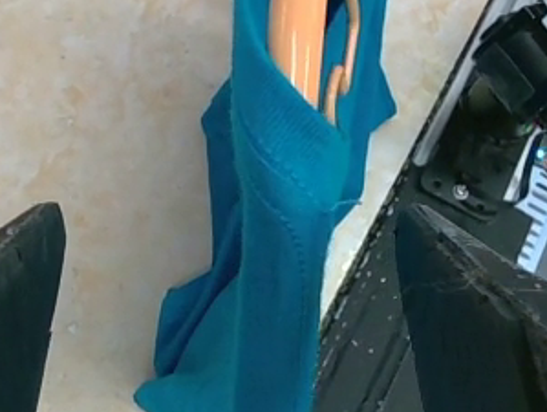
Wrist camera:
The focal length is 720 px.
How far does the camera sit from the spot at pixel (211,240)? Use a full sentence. Relative to the camera, the spot at pixel (211,240) sits at a depth of 59.1 cm.
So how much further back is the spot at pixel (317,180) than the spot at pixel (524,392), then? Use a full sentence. The distance from the camera to the spot at pixel (317,180) minus the distance to the spot at pixel (524,392) comes out to 5.4 cm.
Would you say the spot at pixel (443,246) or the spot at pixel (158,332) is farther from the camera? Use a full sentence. From the camera's viewpoint, the farther of the spot at pixel (443,246) and the spot at pixel (158,332) is the spot at pixel (158,332).
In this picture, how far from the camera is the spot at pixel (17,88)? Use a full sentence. Along the camera's viewing axis, the spot at pixel (17,88) is 60.4 cm out.
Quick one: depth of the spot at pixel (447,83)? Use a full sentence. The distance from the camera to the spot at pixel (447,83) is 66.2 cm.
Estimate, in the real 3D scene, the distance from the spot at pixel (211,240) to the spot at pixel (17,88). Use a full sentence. From the spot at pixel (211,240) to the spot at pixel (17,88) it is 21.6 cm.
